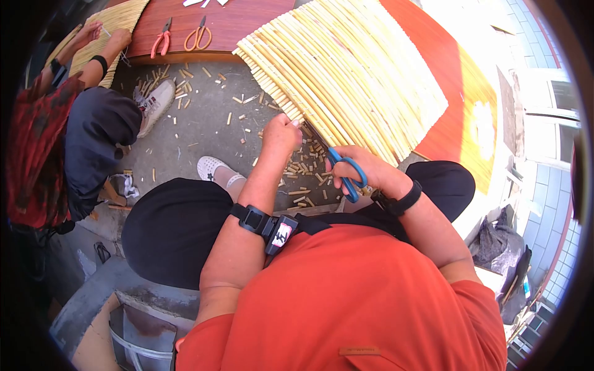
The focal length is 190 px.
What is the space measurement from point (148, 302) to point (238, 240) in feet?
1.729

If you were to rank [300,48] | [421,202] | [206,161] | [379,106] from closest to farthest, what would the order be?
[421,202]
[300,48]
[379,106]
[206,161]

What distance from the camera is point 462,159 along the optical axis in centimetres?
46.0

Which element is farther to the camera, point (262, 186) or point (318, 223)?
point (318, 223)

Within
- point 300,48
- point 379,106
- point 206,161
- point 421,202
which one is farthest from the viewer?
point 206,161

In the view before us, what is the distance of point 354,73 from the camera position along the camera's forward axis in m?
0.345

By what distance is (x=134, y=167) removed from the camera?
0.532 m

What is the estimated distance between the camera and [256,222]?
273 mm

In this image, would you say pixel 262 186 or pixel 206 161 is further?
pixel 206 161

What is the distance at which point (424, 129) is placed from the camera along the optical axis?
0.395m

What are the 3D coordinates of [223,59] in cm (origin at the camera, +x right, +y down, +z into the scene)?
(-25.2, -40.9, 53.2)

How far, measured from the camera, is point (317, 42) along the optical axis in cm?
32.7

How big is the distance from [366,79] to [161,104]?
2.020ft

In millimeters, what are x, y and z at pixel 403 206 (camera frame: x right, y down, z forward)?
(172, 47, 269)

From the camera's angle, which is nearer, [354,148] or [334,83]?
[354,148]

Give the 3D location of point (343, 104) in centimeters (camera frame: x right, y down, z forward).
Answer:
(9.4, -14.7, 35.5)

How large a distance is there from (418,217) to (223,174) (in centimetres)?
51.6

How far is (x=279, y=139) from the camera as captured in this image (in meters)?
0.298

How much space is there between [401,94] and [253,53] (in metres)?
0.345

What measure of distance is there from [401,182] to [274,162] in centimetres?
20.2

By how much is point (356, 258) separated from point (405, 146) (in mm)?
303

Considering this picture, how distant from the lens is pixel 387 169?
10.69 inches

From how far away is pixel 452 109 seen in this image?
426 millimetres
